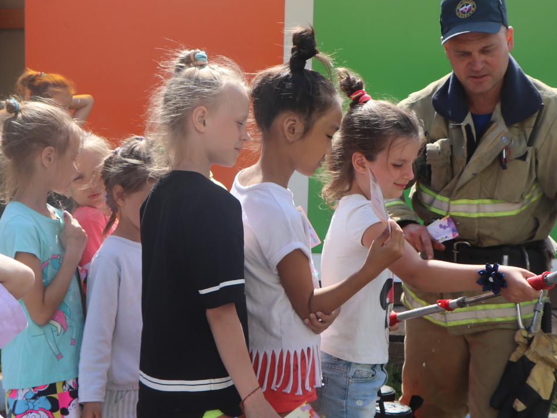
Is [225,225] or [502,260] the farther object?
[502,260]

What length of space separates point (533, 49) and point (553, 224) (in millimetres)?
3476

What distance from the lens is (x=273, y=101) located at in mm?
2357

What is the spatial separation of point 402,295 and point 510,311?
1.73ft

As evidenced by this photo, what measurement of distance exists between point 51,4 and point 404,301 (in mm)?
4327

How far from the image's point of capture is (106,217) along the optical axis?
3.42 meters

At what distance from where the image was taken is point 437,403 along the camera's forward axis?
10.5 ft

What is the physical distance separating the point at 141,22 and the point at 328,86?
169 inches

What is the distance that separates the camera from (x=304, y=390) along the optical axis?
7.65 ft

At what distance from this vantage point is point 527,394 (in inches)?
112

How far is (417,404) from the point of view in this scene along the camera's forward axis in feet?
9.90

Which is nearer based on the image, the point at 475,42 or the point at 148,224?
the point at 148,224

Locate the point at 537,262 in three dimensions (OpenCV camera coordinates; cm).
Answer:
(102, 21, 311)

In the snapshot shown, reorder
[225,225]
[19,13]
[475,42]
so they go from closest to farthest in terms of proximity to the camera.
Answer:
1. [225,225]
2. [475,42]
3. [19,13]

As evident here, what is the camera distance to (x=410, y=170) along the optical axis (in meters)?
2.60

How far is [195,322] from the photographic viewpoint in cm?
206

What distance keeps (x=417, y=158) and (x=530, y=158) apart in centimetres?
42

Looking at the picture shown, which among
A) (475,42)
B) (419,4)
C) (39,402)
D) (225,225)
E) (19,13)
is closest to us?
(225,225)

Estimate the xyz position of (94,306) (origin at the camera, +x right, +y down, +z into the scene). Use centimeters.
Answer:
(-62, 33, 258)

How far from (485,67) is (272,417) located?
1.68 m

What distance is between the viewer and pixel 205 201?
2.01 meters

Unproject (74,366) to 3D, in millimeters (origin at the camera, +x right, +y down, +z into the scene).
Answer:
(-707, 543, 2658)

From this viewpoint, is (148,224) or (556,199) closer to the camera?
(148,224)
